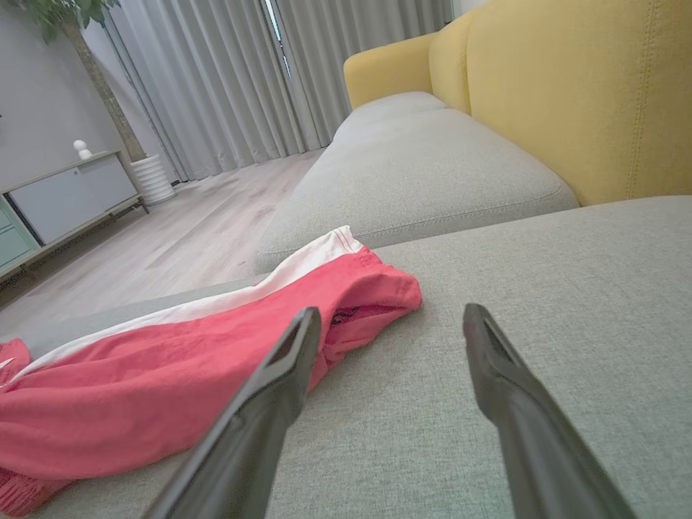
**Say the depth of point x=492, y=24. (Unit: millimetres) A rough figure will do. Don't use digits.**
Nine hundred sixty-four millimetres.

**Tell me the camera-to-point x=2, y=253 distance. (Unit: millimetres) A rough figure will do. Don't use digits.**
One thousand nine hundred fourteen millimetres.

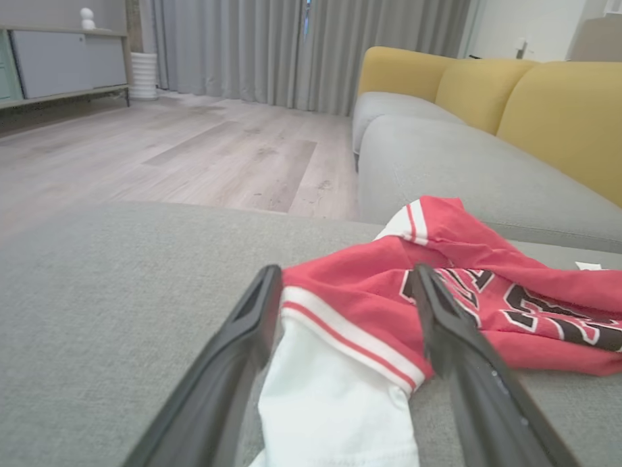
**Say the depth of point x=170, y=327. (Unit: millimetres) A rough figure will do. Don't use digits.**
Two hundred twenty-one millimetres.

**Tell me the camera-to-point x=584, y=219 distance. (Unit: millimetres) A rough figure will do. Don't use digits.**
Five hundred sixty-six millimetres.

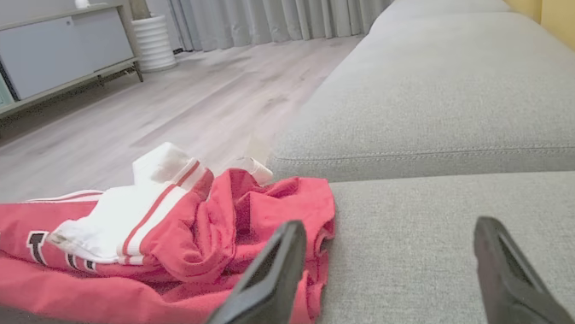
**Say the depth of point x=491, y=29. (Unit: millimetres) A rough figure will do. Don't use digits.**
One thousand twelve millimetres.

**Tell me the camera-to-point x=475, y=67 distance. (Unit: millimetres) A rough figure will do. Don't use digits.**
Six hundred ninety-one millimetres.

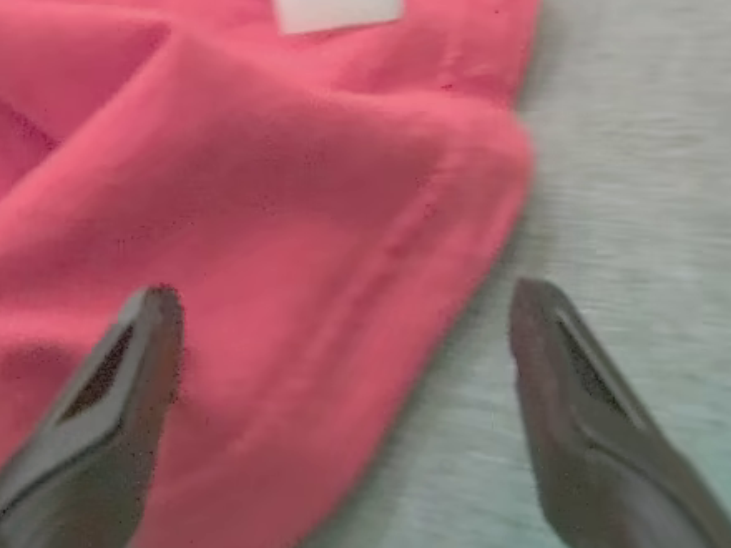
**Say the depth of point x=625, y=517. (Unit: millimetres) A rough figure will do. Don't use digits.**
Seventy-four millimetres.

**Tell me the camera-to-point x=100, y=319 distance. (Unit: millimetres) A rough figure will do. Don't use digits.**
One hundred seven millimetres.

